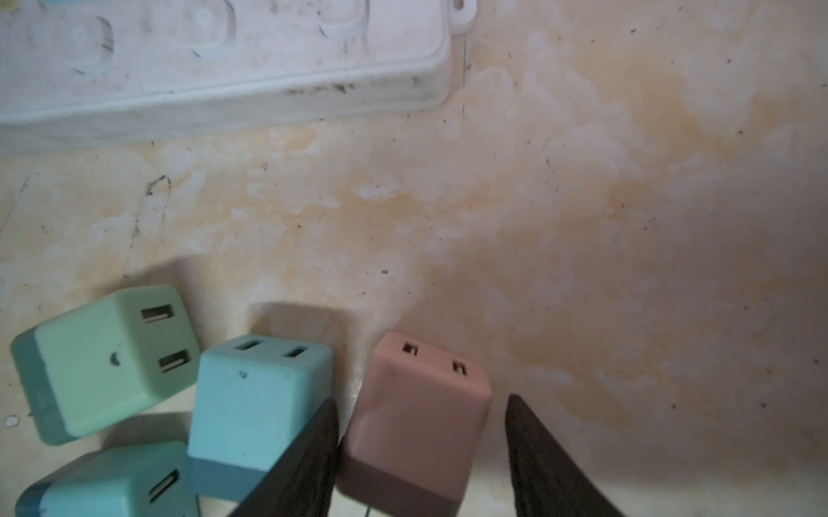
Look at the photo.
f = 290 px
- Up or down, and how much, to bring the fingers in line with the white power strip in the wrist camera picture?
- Up by 0.094m
- How much reach is still needed along the approach axis to get level with the white power strip?
- About 0.046m
- Should the hand be moved left or right to match up with the white power strip?
- Left
